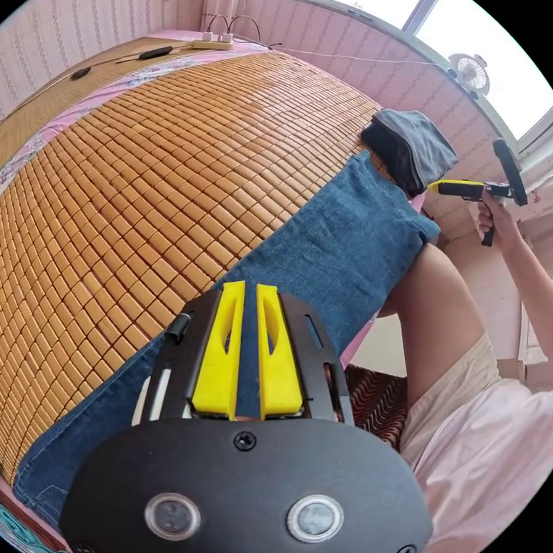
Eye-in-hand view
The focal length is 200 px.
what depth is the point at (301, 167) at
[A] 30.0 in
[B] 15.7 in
[B]

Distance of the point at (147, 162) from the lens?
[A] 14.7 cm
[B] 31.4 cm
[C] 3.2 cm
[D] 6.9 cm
[B]

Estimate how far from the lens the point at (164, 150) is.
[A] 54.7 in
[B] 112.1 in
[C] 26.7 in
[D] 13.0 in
[D]

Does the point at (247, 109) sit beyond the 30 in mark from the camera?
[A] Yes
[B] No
[B]

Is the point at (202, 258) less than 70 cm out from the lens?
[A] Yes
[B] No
[A]

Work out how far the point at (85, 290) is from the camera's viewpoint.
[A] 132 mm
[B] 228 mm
[B]

